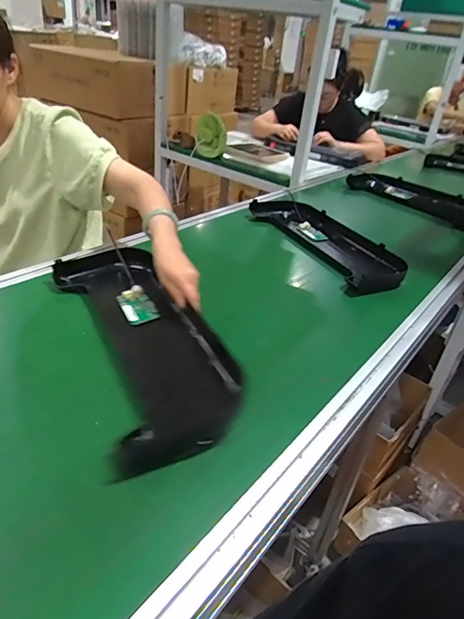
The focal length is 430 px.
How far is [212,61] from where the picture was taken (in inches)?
97.25

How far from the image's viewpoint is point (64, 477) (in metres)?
0.50

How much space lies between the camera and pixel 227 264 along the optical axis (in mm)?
1177

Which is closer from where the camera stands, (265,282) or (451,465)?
(265,282)

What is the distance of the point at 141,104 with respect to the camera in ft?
6.64

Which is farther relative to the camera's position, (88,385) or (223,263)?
(223,263)

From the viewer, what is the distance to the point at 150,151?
82.38 inches

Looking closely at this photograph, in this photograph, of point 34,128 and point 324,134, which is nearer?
point 34,128

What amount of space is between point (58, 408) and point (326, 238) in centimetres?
86.6

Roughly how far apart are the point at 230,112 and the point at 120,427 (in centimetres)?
251.1

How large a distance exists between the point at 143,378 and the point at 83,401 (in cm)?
8.7

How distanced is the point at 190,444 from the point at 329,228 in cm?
83.3

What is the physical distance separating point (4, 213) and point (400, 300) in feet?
3.06

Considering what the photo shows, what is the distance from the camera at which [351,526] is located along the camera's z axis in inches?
47.77

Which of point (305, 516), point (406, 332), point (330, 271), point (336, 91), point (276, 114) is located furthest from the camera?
point (276, 114)

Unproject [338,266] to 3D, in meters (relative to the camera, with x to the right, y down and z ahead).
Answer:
(0.255, -0.102, 1.037)

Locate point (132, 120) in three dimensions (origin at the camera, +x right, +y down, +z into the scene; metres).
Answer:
(-0.466, -0.888, 2.032)

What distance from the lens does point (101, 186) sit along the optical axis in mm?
938

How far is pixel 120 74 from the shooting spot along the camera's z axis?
195.6 cm

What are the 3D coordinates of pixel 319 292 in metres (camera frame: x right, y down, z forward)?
(0.187, -0.035, 0.922)

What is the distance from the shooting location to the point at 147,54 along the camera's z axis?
2.25 m

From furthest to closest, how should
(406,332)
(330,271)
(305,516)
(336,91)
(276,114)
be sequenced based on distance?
(276,114) → (336,91) → (305,516) → (330,271) → (406,332)

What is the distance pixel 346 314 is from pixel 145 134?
154.9 cm
